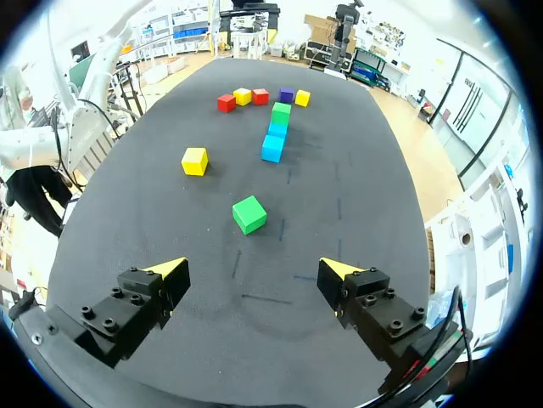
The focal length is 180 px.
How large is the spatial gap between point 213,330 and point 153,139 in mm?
346

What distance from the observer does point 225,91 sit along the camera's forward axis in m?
0.416

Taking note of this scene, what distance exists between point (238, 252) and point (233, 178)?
11.3 cm

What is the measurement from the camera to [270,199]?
251mm

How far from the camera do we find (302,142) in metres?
0.320

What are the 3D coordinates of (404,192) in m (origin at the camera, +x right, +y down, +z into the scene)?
(0.299, -0.011, 0.281)

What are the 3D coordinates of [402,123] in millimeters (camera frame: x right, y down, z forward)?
(2297, -1191, 2003)

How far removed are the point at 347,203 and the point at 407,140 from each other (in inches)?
100.89

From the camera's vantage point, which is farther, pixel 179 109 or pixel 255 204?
pixel 179 109

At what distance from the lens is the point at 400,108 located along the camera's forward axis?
2.378 metres

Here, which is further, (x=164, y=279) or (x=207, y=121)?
(x=207, y=121)

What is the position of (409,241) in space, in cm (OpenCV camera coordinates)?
(26.3, 7.7, 22.5)

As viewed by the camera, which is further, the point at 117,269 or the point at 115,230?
the point at 115,230

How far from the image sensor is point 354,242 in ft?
0.733

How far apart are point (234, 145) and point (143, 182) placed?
0.169m

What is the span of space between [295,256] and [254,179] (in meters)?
0.125

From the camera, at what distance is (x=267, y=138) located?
27.4 centimetres

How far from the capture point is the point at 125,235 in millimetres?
203

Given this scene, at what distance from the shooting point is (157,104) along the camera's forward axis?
38.5 centimetres

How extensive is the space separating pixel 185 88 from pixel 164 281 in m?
0.540

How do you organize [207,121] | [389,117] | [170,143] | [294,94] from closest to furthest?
[170,143] → [207,121] → [294,94] → [389,117]

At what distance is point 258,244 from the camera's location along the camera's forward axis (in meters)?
0.216

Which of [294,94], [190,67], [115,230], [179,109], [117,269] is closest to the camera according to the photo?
[117,269]
